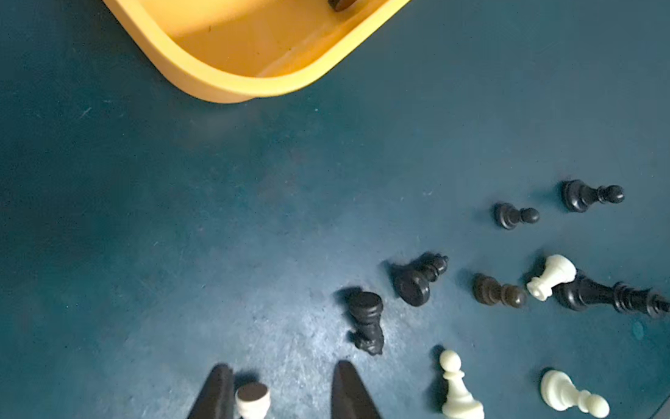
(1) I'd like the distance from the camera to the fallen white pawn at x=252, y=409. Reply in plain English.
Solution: Looks like 192 mm.
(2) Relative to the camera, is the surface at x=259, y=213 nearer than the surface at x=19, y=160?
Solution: No
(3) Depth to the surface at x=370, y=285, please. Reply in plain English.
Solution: About 235 mm from the camera.
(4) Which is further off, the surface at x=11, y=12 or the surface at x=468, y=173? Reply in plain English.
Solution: The surface at x=468, y=173.
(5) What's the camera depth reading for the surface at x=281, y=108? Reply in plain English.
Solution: Somewhere near 213 mm.
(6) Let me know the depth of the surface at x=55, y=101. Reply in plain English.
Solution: About 164 mm.
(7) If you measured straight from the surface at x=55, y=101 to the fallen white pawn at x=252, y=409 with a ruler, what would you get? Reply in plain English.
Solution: It comes to 157 mm.
